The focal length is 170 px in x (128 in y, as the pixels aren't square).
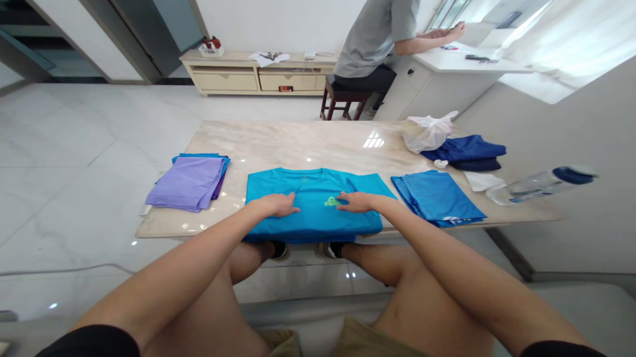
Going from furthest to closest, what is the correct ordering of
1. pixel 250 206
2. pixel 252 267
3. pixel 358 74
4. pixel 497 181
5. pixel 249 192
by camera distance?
1. pixel 358 74
2. pixel 497 181
3. pixel 249 192
4. pixel 252 267
5. pixel 250 206

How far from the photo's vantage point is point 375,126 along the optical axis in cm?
93.8

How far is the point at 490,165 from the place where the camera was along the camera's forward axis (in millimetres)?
774

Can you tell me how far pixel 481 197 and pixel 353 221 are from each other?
0.509 meters

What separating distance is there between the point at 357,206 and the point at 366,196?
0.037 m

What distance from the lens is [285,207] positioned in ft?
1.351

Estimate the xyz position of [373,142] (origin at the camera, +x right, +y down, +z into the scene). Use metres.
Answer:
(0.246, -0.216, 0.808)

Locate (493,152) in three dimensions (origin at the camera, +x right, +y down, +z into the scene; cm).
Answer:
(67.9, -13.7, 73.8)

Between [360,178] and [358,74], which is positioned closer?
[360,178]

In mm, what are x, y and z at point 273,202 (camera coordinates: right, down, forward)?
(-98, 71, 378)

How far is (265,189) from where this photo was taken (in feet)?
1.886

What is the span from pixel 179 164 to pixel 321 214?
1.741ft

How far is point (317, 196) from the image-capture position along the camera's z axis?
590 millimetres

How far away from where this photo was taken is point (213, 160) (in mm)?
577

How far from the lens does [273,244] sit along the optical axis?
2.146ft

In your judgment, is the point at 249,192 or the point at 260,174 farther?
the point at 260,174

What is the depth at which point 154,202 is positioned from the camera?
1.613 feet

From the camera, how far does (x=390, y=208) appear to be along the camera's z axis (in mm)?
379

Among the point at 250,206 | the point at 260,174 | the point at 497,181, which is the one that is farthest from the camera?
the point at 497,181

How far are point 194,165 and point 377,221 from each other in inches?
25.03

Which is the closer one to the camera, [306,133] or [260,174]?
[260,174]

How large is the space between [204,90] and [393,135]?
199.4 cm

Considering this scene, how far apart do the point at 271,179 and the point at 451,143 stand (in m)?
0.779
